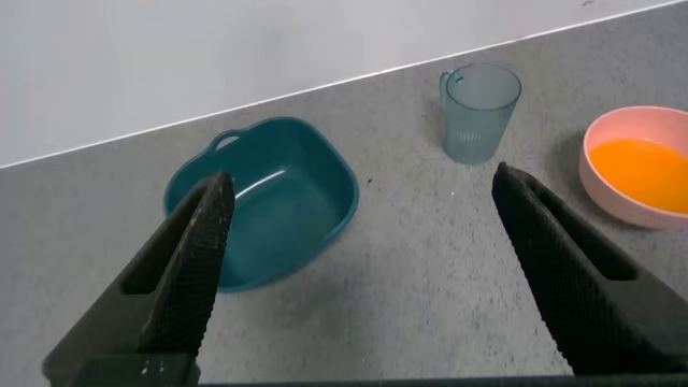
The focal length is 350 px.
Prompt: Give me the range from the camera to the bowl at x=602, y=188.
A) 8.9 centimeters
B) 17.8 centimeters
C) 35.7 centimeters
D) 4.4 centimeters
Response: C

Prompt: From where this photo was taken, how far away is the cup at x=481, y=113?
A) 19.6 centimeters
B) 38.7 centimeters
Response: B

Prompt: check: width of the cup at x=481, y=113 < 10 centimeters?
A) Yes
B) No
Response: A

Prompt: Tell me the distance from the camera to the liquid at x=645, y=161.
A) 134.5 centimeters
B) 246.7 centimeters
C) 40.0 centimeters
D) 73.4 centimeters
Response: C

